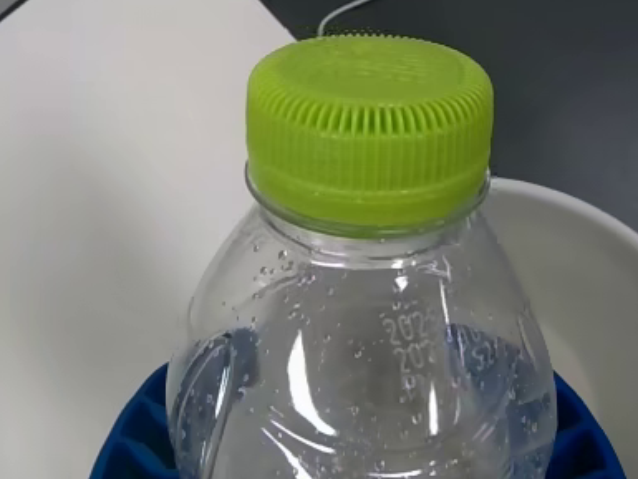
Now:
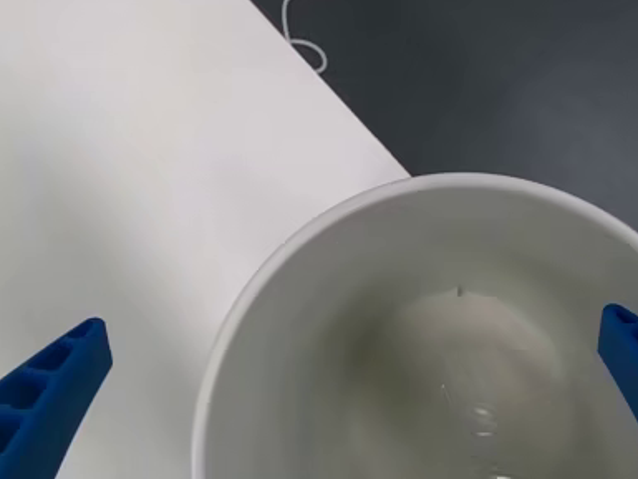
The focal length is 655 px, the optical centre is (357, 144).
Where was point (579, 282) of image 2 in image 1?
[587, 284]
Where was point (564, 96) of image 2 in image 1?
[599, 114]
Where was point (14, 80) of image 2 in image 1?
[60, 101]
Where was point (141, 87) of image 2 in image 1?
[178, 106]
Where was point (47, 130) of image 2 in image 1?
[90, 147]
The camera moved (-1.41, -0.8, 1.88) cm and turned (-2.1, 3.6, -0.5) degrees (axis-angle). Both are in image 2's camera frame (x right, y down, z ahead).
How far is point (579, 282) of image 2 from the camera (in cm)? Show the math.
Match in image 1: (587, 284)
Lens distortion: small
With the camera's turn undone = (587, 284) rotated by (2.1, -3.6, 0.5) degrees = (539, 258)
Disparity in x = 539 − 579 = -40 px
Pixels from centre = 539 − 357 = 182 px
Depth = (focal length × move right − pixels from centre × move ahead) ÷ disparity = (655 × (-1.41) − 182 × 1.88) ÷ (-40) = (-923.55 − 342.16) ÷ (-40) = -1265.71 ÷ (-40) = 31.6 cm
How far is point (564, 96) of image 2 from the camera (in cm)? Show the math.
Match in image 1: (599, 114)
Lens distortion: small
With the camera's turn undone = (599, 114) rotated by (2.1, -3.6, 0.5) degrees = (554, 93)
Disparity in x = 554 − 564 = -10 px
Pixels from centre = 554 − 357 = 197 px
Depth = (focal length × move right − pixels from centre × move ahead) ÷ disparity = (655 × (-1.41) − 197 × 1.88) ÷ (-10) = (-923.55 − 370.36) ÷ (-10) = -1293.91 ÷ (-10) = 129.4 cm
